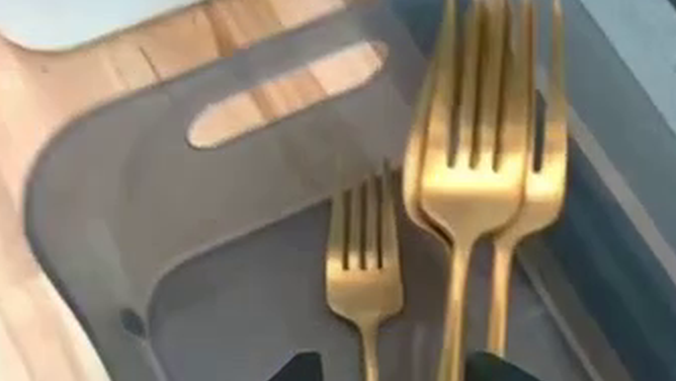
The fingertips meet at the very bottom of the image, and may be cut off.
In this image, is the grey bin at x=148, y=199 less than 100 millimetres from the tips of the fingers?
no

